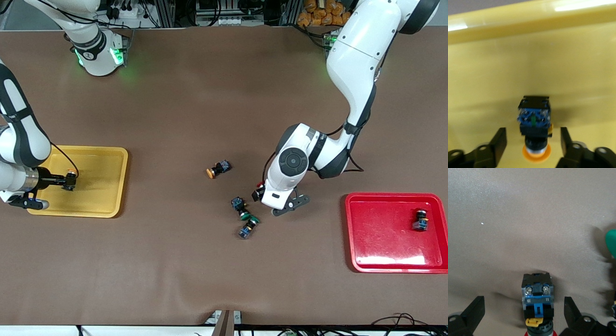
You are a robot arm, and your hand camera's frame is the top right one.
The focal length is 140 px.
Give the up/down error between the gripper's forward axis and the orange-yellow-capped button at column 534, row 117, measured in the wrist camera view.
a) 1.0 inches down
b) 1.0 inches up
b
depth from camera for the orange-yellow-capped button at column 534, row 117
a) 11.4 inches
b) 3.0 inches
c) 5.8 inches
c
